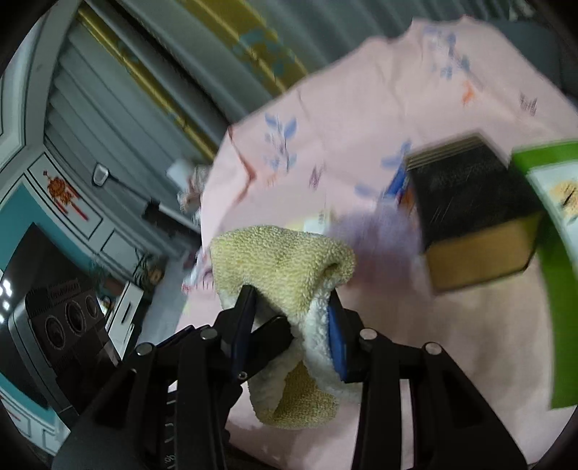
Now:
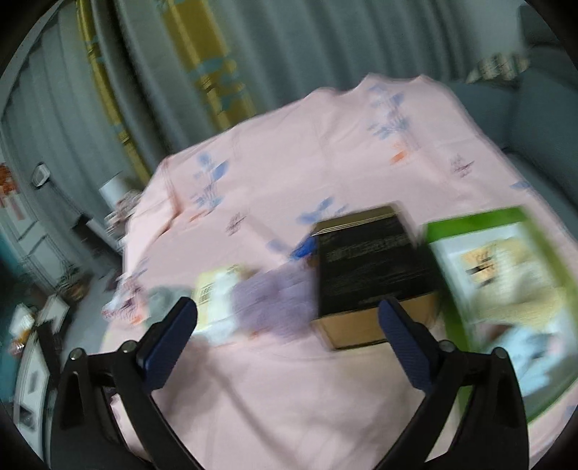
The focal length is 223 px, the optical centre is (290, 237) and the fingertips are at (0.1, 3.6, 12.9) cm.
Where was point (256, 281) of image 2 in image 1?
[352, 223]
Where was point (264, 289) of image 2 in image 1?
[360, 229]
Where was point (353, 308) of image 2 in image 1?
[463, 232]
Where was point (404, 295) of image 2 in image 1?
[512, 216]
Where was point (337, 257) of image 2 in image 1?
[438, 186]
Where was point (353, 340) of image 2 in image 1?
[456, 279]
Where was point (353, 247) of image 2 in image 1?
[450, 176]
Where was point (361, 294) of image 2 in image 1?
[467, 218]
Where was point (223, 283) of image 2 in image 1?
[316, 229]
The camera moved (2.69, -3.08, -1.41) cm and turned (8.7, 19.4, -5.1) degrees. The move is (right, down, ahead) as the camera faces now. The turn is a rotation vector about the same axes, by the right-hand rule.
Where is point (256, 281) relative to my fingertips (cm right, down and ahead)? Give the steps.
In image 1: (352, 223)
Lens distortion: small
Corrected for the turn = (352, 223) rotated by (-8.7, -19.4, 5.1) degrees = (274, 259)
Shift in y = 259 - 281 = -22 px
Pixels from centre = 259 - 237 = 22 px
Depth = (focal length * move down - pixels from centre * move ahead) / shift = (223 * (-3.08) - 22 * (-1.41)) / (-22) = (-686.84 - (-31.02)) / (-22) = -655.82 / (-22) = 29.8 cm
Right of the camera = (x - centre x) * depth / focal length = (256 - 290) * 29.8 / 223 = -4.5 cm
Down from the camera = (y - centre y) * depth / focal length = (281 - 237) * 29.8 / 223 = 5.9 cm
Offset = (right, down, depth) - fingertips = (-4.5, 5.9, 29.8) - (0.1, 3.6, 12.9) = (-4.6, 2.3, 16.9) cm
If I closed now, would that point be between the fingertips? no
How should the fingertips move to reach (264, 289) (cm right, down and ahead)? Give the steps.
In image 1: (360, 229)
Lens distortion: small
Corrected for the turn = (360, 229) rotated by (-8.7, -19.4, 5.1) degrees = (281, 266)
Shift in y = 266 - 289 = -23 px
Pixels from centre = 266 - 237 = 29 px
Depth = (focal length * move down - pixels from centre * move ahead) / shift = (223 * (-3.08) - 29 * (-1.41)) / (-23) = (-686.84 - (-40.89)) / (-23) = -645.95 / (-23) = 28.1 cm
Right of the camera: about -3.4 cm
Down from the camera: about 6.8 cm
Offset = (right, down, depth) - fingertips = (-3.4, 6.8, 28.1) - (0.1, 3.6, 12.9) = (-3.5, 3.2, 15.2) cm
If I closed now, would that point be between the fingertips? no
